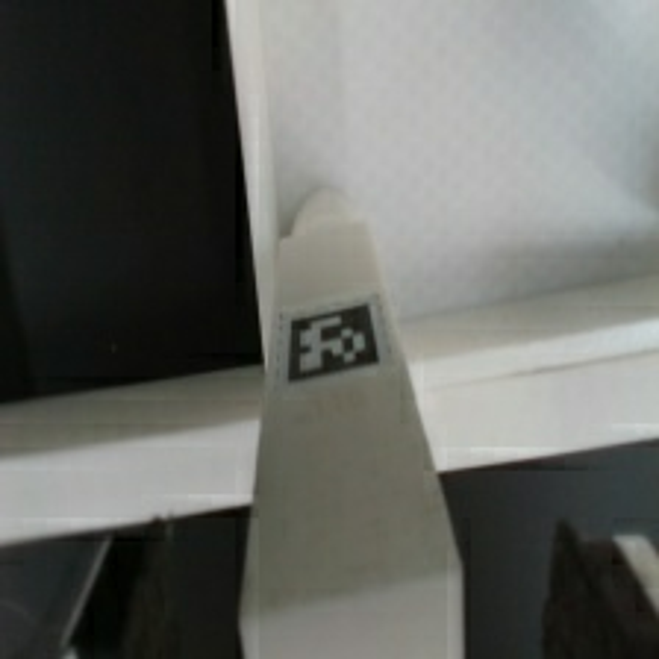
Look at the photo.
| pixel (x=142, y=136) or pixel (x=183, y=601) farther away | pixel (x=183, y=601) |
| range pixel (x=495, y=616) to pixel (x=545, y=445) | 8 cm |
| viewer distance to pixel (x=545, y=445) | 18 cm |
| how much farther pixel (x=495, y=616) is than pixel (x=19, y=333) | 3 cm |
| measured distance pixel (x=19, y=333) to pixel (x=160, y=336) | 6 cm |
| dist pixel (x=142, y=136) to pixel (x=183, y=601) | 13 cm |
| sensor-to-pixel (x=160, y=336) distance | 20 cm |
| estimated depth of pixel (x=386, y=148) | 19 cm |
